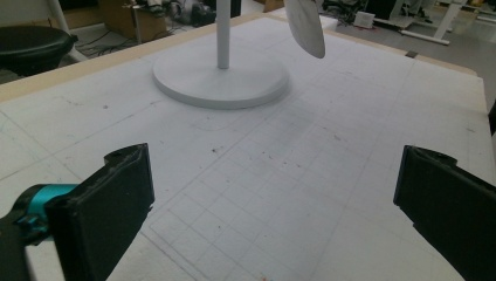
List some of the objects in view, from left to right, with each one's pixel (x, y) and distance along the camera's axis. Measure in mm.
1. black round stool: [25, 50]; 879 mm
2. cardboard box: [85, 16]; 2184 mm
3. cardboard box: [117, 14]; 2060 mm
4. white round base stand: [191, 76]; 367 mm
5. white desk frame: [443, 29]; 2854 mm

